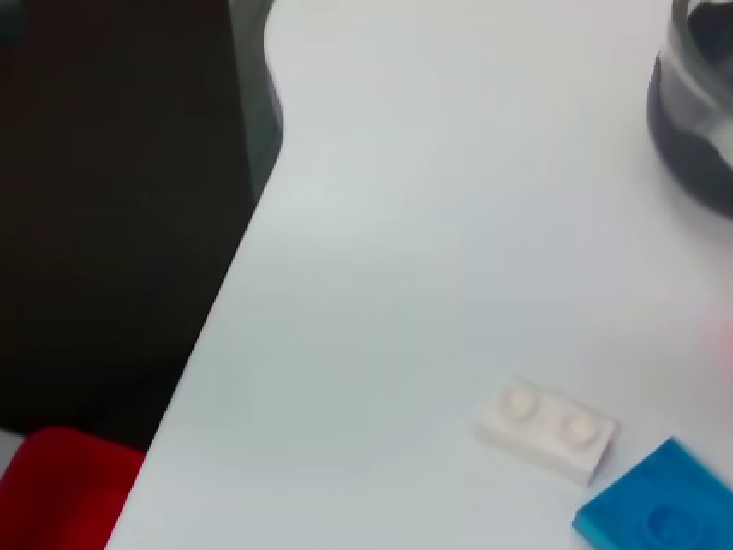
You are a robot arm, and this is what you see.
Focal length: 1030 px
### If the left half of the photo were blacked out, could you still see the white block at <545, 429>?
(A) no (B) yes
(B) yes

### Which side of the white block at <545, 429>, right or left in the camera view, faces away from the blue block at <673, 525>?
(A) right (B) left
(B) left

